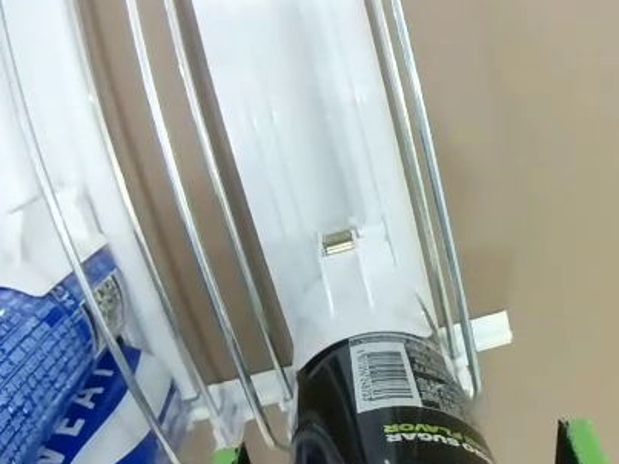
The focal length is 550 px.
| additional distance point (546, 357) beyond the blue cans @ (19, 406) | 11 cm |
| est. distance the blue cans @ (19, 406) to point (377, 128) | 16 cm |
| further back: point (377, 128) or point (403, 432) | point (377, 128) |
| point (452, 40) depth (from camera) | 21 cm |
| Euclidean point (72, 29)–point (197, 414) | 18 cm |
